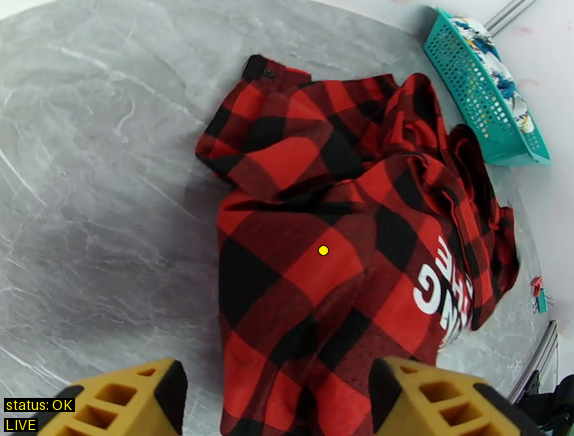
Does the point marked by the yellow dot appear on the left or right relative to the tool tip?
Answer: Right.
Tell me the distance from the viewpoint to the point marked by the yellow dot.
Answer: 6.2 inches.
